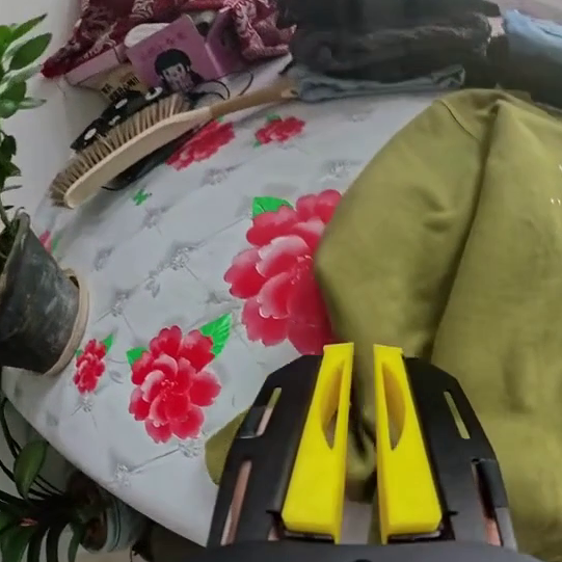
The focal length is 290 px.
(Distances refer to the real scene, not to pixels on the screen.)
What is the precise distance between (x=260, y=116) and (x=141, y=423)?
2.114 ft

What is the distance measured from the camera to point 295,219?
0.443 m

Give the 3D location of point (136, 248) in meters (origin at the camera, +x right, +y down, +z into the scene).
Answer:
(-0.289, -0.072, 0.567)

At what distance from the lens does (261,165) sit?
542 millimetres

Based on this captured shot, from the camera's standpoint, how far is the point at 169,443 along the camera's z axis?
1.133ft

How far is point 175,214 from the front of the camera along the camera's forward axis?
56.5cm

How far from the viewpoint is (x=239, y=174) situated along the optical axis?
552mm

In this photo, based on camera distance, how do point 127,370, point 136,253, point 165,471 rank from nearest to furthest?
1. point 165,471
2. point 127,370
3. point 136,253

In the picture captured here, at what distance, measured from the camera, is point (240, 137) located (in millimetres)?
622

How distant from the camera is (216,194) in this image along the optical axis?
544 millimetres

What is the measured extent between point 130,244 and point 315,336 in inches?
17.75

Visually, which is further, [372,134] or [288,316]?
[372,134]

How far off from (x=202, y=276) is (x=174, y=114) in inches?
18.45

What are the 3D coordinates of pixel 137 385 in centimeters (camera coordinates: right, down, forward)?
(-22.8, 14.4, 41.2)

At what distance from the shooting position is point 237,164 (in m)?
0.571

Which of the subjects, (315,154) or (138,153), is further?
(138,153)

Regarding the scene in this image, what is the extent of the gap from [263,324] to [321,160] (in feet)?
0.991

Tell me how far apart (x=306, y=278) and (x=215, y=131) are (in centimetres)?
50.6

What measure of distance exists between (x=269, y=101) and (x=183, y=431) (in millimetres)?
671

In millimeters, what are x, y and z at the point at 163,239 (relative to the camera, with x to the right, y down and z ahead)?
(-220, -82, 543)

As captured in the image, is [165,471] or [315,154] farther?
[315,154]

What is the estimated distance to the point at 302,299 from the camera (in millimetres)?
375

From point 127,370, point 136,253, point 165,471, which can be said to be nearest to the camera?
point 165,471
